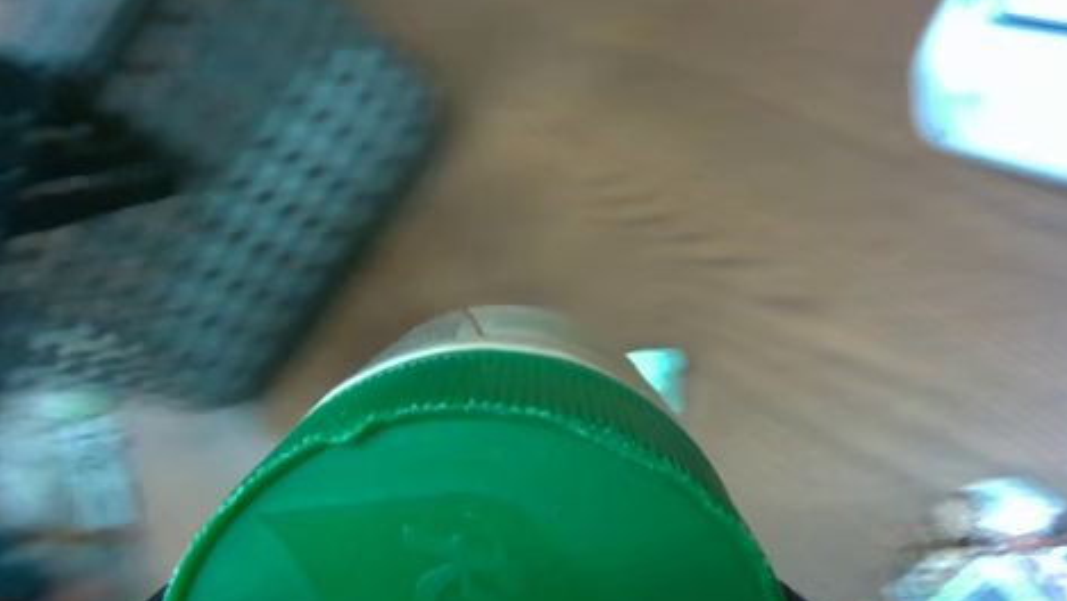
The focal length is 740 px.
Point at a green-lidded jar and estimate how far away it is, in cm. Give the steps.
Location: (474, 588)
Edge pixels: (201, 533), (747, 533)
Span in pixels = 747 - 201 = 546 px
Physical span ~ 5.6 cm
Depth = focal length * physical span / span in pixels = 740 * 5.6 / 546 = 7.6 cm
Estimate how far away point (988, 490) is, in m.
0.302
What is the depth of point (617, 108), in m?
0.535
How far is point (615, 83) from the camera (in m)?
0.547
